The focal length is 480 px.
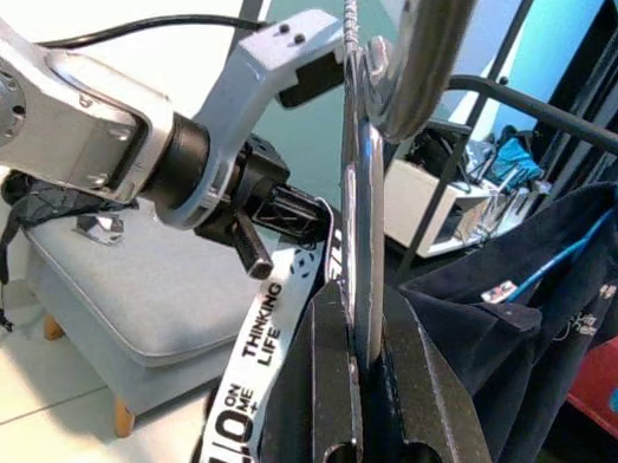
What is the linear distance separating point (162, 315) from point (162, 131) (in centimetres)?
73.0

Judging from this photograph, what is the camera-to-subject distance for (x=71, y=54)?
22.5 centimetres

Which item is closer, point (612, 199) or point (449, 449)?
point (449, 449)

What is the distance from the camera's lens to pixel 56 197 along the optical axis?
3.430ft

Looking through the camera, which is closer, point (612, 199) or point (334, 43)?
point (334, 43)

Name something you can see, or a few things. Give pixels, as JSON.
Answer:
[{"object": "silver-grey hanger", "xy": [359, 190]}]

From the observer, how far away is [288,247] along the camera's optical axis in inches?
12.53

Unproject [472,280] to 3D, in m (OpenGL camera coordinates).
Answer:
(0.166, -0.050, -0.484)

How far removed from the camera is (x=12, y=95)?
0.200 meters

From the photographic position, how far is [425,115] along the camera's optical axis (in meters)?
0.065

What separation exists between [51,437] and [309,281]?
0.970 m

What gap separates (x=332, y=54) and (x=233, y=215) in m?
0.106

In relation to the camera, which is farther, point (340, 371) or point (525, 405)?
point (525, 405)

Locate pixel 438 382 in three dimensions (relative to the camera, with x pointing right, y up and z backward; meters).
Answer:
(0.019, -0.022, -0.070)

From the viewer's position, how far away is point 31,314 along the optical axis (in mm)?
1262

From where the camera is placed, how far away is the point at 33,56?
0.208 m

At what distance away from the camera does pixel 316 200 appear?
30.4cm

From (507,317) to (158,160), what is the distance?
0.320 meters
